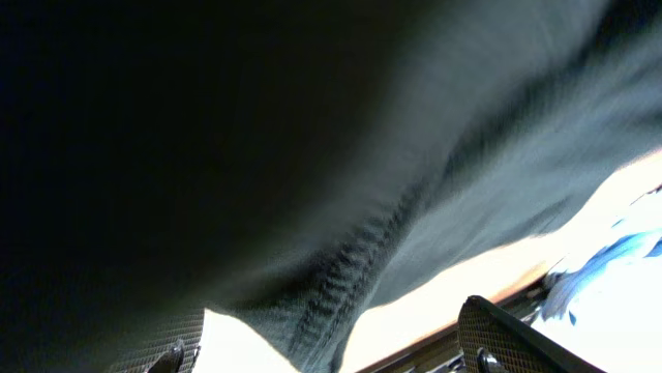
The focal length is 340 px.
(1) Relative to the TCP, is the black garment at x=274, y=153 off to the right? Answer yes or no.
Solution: No.
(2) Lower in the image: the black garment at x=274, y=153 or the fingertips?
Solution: The fingertips.
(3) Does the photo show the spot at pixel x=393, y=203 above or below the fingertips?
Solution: Above.
